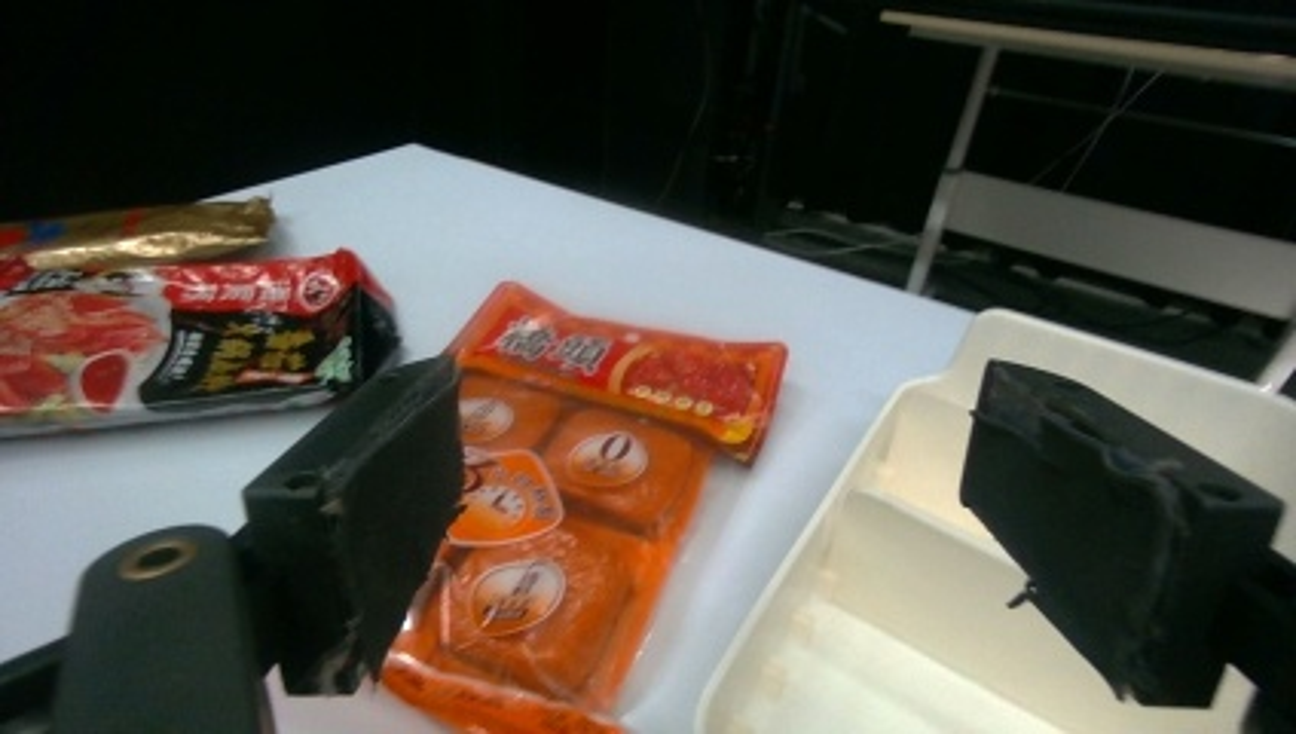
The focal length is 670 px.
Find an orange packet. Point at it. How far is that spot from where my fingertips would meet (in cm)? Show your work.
Where the fingertips would meet: pixel (698, 417), depth ≈ 11.2 cm
Orange packet: pixel (689, 380), depth ≈ 36.5 cm
Ahead = object depth - fingertip depth = 36.5 - 11.2 = 25.3 cm
Right of the fingertips ≈ 1.5 cm
Down from the fingertips ≈ -0.1 cm
Distance = √(ahead² + right² + down²) = √(25.3² + 1.5² + (-0.1)²) = 25.3 cm
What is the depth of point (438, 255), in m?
0.502
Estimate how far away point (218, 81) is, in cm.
114.2
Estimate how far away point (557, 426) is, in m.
0.316
